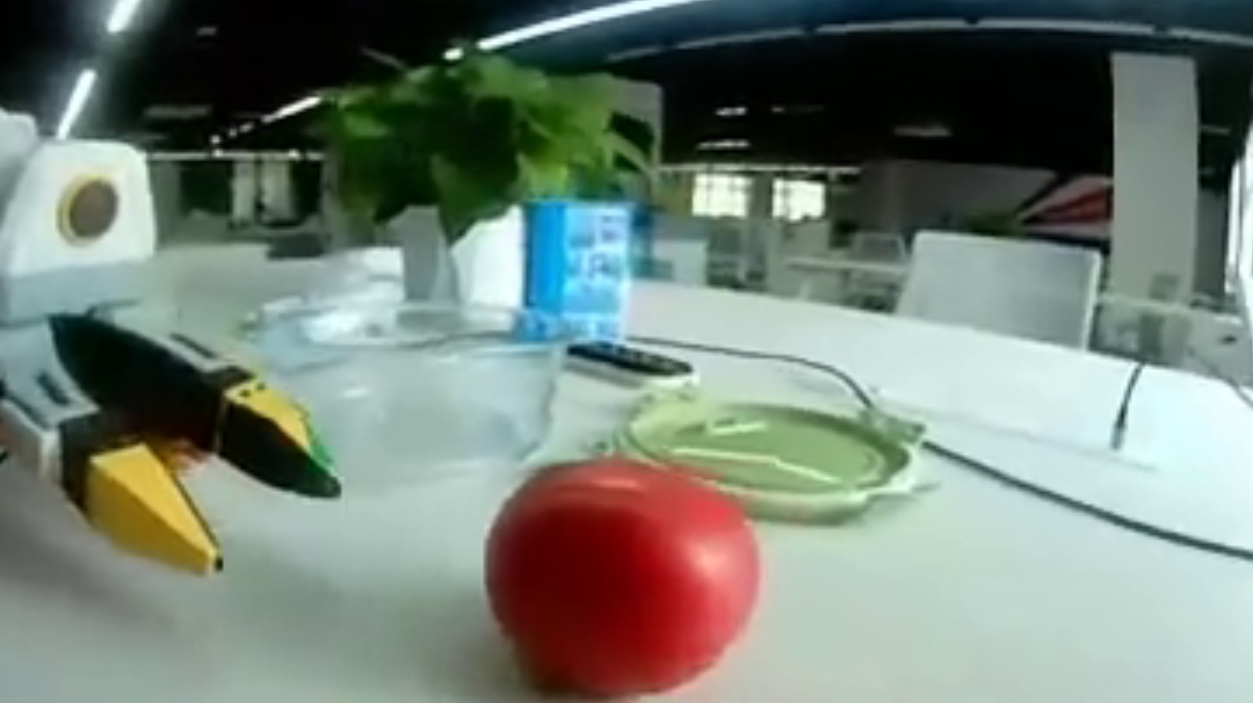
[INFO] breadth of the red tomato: 0.06 m.
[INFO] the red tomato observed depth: 0.16 m.
